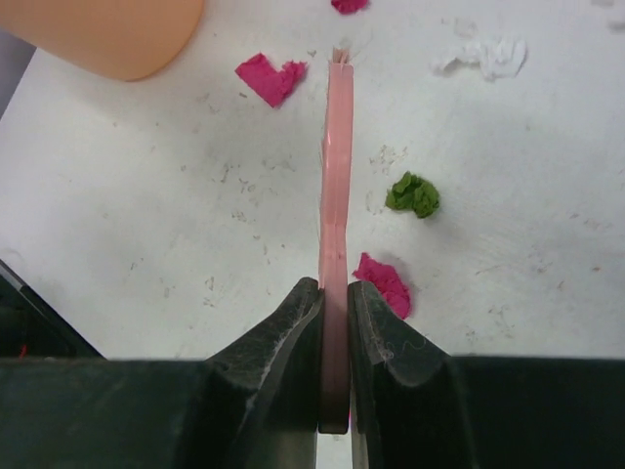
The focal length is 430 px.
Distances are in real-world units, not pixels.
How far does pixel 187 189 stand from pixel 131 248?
10.2 centimetres

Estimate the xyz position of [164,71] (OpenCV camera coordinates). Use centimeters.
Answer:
(-18.6, -20.5, 54.7)

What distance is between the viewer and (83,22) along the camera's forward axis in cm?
44.3

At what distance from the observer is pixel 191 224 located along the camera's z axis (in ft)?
1.615

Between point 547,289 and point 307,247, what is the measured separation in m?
0.221

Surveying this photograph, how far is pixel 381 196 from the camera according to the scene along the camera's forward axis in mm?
404

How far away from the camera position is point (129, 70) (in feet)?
1.741

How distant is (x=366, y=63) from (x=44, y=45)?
13.81 inches

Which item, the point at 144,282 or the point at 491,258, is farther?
the point at 144,282

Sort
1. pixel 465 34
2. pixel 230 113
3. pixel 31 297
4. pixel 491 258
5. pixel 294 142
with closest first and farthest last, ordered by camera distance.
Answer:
pixel 491 258, pixel 465 34, pixel 294 142, pixel 230 113, pixel 31 297

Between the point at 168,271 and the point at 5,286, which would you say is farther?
the point at 5,286

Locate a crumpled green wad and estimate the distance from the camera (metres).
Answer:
(412, 194), 0.381 metres

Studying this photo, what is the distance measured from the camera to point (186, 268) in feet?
1.595

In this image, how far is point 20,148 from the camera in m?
0.644

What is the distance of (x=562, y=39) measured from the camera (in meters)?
0.355

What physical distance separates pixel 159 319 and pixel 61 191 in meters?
0.249

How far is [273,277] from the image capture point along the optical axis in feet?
1.439

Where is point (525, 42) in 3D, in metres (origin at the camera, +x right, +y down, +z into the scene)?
(0.194, -0.174, 0.368)
